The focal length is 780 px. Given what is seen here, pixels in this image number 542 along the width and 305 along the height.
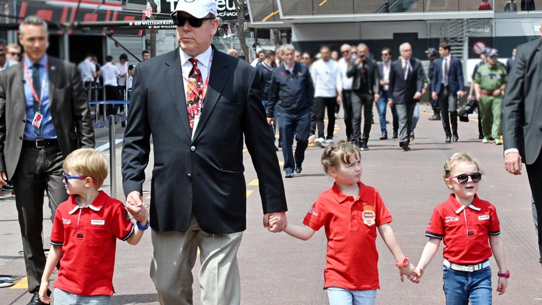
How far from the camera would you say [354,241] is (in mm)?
3854

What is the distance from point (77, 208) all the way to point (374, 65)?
166 centimetres

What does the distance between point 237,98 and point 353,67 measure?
57 cm

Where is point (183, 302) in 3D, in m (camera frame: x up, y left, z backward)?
(-0.72, 0.42, -3.75)

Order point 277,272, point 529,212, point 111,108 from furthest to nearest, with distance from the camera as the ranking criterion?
point 529,212, point 277,272, point 111,108

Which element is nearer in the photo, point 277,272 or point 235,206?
point 235,206

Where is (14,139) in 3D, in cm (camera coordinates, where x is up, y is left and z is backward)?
(8, 158, -482)

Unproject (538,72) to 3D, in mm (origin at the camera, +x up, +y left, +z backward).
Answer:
(451, -1512, -4434)

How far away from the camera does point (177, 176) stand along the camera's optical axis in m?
3.65

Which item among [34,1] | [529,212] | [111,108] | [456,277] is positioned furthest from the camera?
[529,212]

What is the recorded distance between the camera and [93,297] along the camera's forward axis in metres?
3.87

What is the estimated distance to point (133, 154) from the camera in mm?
3705

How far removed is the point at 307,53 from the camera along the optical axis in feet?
11.2

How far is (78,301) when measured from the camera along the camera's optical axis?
385 cm

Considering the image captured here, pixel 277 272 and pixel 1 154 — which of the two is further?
pixel 277 272

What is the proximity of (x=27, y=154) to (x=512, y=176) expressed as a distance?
24.9 ft

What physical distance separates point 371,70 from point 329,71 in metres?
0.19

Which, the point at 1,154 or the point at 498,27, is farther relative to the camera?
the point at 1,154

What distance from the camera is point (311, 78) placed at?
9.32 metres

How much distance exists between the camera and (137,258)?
6473mm

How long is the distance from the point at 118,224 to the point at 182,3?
1162 millimetres

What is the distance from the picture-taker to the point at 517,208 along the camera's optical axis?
8391 millimetres

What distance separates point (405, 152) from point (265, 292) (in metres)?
8.98
